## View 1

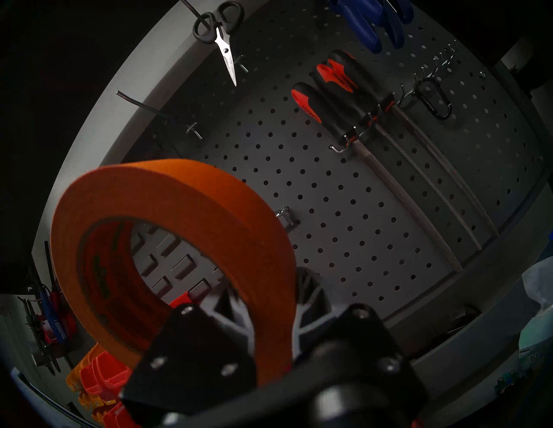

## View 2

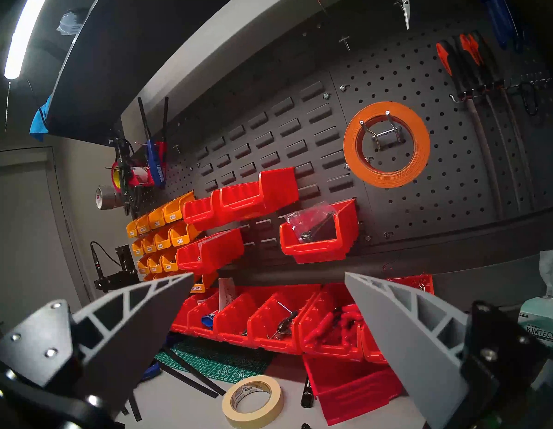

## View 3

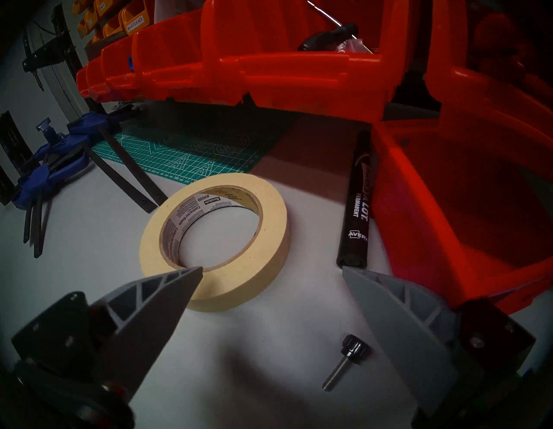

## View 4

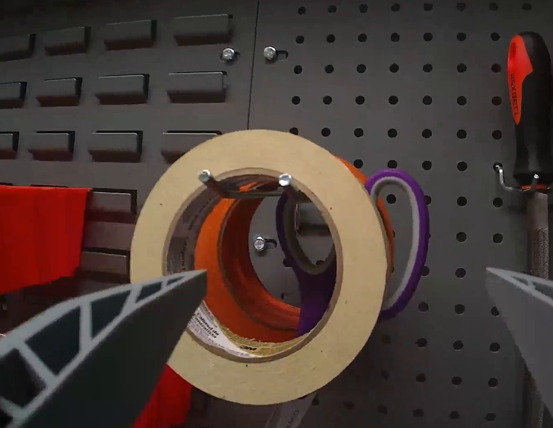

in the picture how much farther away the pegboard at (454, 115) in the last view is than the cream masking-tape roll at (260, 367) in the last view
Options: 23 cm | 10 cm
10 cm
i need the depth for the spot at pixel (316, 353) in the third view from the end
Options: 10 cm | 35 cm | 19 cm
35 cm
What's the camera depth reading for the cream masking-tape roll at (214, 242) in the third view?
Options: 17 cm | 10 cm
17 cm
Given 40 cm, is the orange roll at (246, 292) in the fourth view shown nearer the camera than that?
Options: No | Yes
Yes
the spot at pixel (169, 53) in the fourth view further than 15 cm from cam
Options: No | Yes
Yes
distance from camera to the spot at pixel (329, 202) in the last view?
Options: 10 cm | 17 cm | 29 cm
17 cm
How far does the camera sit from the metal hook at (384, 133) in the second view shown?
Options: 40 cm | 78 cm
40 cm
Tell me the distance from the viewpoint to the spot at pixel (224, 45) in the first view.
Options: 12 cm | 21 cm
21 cm
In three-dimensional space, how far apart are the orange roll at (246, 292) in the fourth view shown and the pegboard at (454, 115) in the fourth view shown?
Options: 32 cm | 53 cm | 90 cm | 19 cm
19 cm
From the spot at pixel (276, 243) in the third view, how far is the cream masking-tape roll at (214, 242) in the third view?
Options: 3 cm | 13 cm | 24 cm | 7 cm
7 cm
